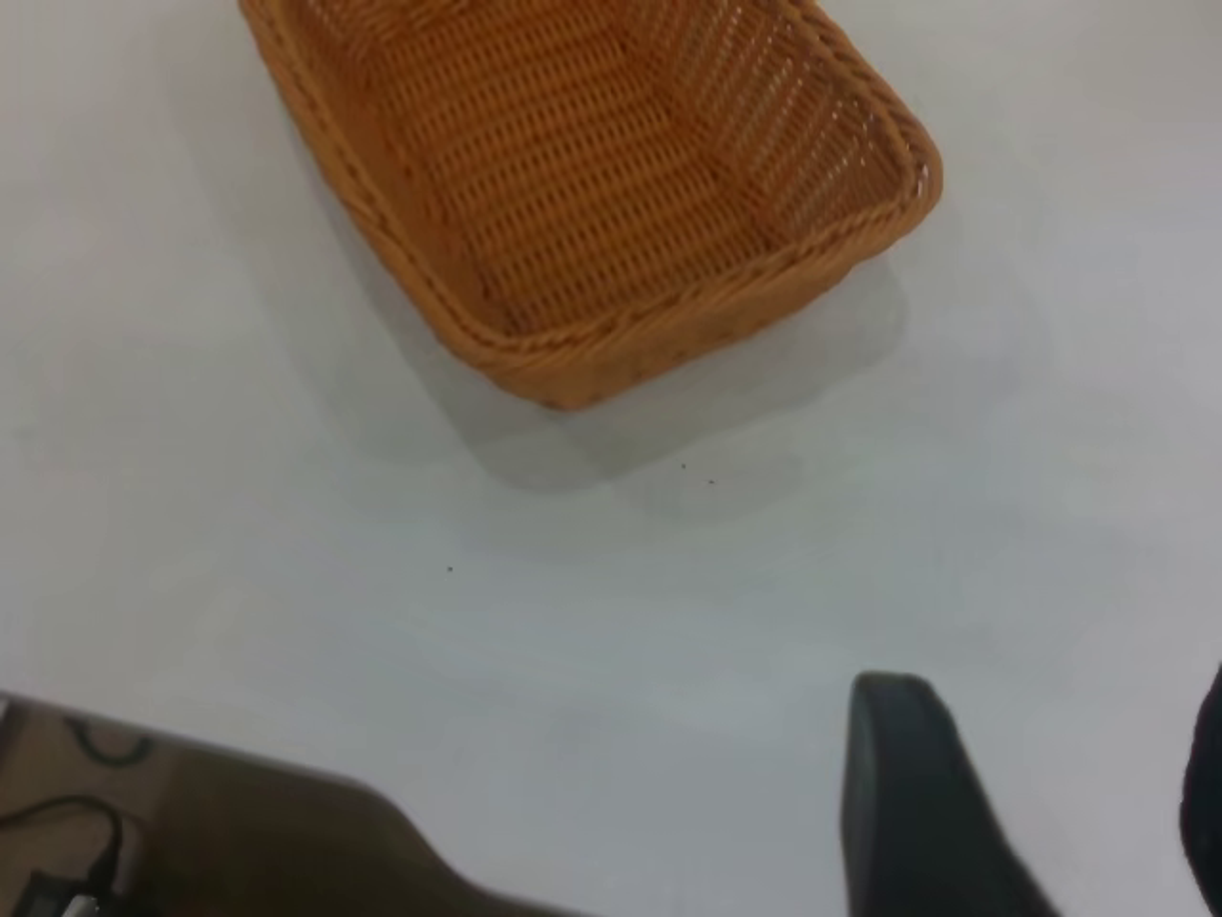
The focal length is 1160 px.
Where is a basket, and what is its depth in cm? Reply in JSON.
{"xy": [600, 186], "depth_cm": 52.6}
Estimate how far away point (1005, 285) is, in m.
0.507
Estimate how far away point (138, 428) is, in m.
0.479
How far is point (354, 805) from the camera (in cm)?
45.6
